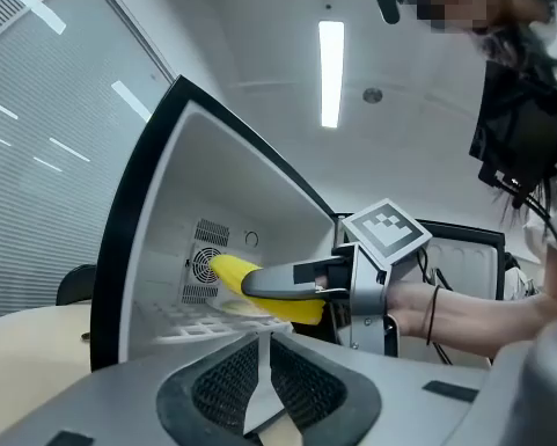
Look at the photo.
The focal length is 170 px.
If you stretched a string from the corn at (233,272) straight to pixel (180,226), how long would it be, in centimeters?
19 centimeters
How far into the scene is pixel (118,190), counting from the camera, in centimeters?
9 centimeters
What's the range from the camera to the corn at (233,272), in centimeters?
19 centimeters
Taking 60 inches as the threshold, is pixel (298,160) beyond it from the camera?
yep
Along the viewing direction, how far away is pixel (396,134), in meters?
2.49 meters
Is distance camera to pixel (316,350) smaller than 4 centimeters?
nope
